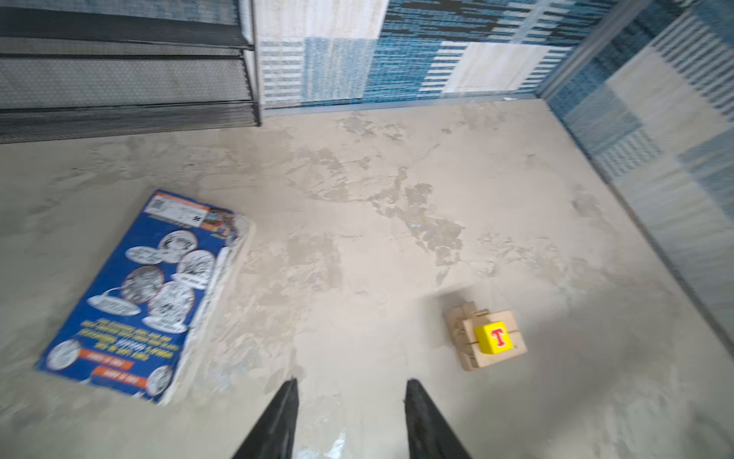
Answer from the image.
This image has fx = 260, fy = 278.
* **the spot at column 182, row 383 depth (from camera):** 0.274 meters
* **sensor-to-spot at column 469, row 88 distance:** 0.633 meters
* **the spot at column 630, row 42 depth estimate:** 0.565 meters
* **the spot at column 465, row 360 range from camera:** 0.345 meters
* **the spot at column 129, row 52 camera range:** 0.333 meters
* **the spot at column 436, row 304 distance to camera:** 0.380 meters
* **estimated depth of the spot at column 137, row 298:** 0.271 meters
